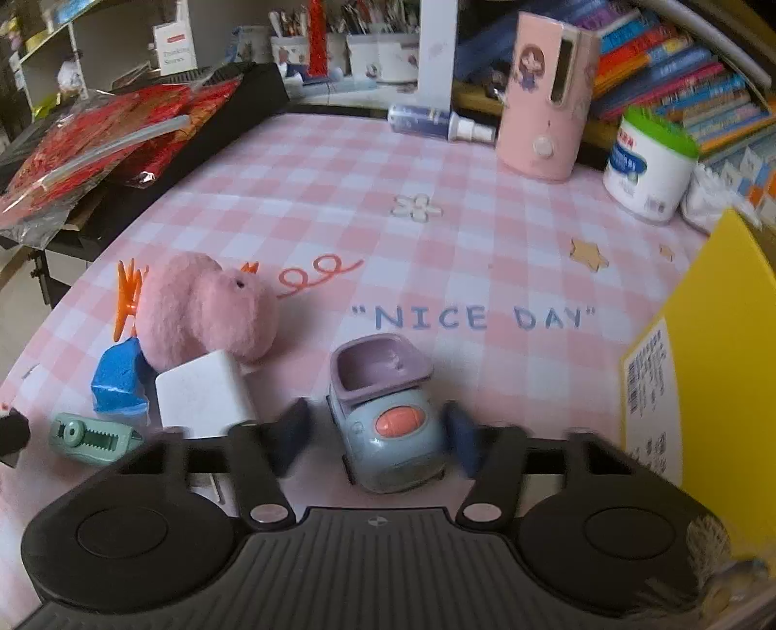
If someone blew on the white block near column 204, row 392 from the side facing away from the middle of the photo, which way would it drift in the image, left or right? right
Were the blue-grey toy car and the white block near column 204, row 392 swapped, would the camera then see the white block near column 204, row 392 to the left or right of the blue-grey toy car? right
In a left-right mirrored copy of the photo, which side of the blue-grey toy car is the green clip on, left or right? right
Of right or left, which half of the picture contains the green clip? left
